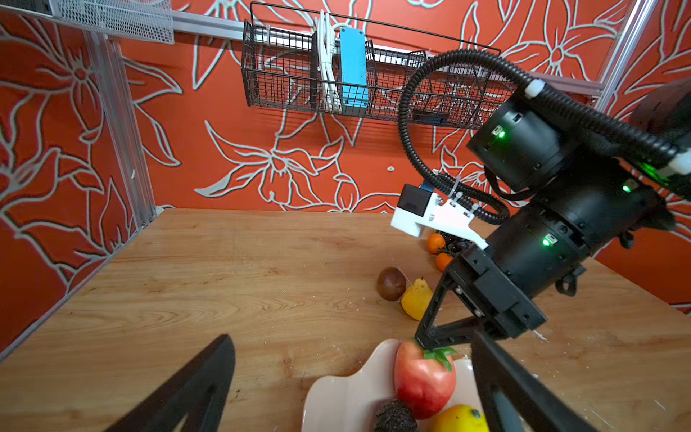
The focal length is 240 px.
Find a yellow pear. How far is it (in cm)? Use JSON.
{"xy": [416, 301], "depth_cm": 38.6}
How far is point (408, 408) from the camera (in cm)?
23.5
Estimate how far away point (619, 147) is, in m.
0.16
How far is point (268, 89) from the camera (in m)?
0.53
